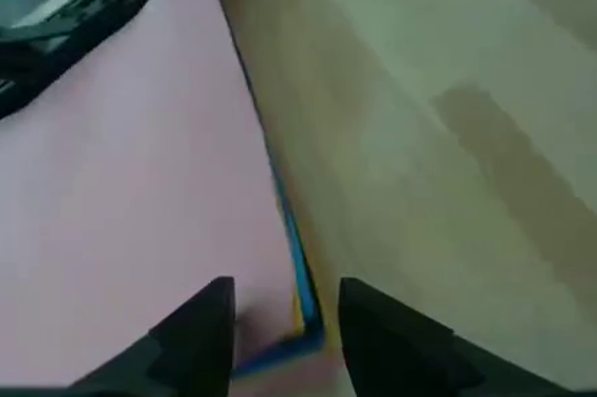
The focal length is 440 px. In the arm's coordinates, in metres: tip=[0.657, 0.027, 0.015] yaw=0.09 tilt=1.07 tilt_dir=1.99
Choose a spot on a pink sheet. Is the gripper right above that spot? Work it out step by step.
Pink sheet: at (28, 248)
Where the gripper would land: (302, 305)
Error right in the image: about -0.124 m
Error up in the image: about 0.052 m
Image right, in the arm's axes = (cos(yaw), sin(yaw)) = (cos(0.09), sin(0.09)) = (0.996, 0.090)
Image up, in the arm's axes = (-sin(yaw), cos(yaw)) = (-0.090, 0.996)
Move = error right * image right + error up * image up = -0.124 * (0.996, 0.090) + 0.052 * (-0.090, 0.996) = (-0.128, 0.041) m
Target = tip + move = (0.657, 0.027) + (-0.128, 0.041) = (0.529, 0.068) m
Length of the move = sqrt((-0.128)^2 + 0.041^2) = 0.134 m
Lined up (within 0.02 m)? 0.134 >= 0.02, so no
